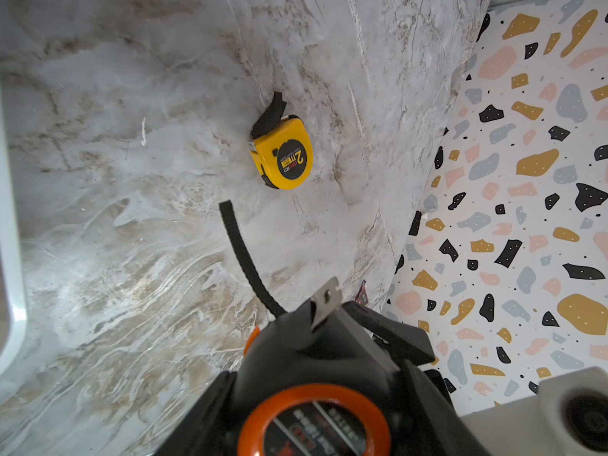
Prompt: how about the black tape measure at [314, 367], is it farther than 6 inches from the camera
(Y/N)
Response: N.

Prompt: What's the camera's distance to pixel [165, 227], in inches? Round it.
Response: I'd say 9 inches.

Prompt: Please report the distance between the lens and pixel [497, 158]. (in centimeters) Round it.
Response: Close to 48 centimeters.

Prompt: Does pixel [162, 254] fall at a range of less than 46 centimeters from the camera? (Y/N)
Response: Y.

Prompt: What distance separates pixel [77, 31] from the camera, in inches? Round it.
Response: Approximately 6 inches.

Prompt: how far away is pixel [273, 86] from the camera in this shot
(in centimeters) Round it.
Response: Approximately 25 centimeters.

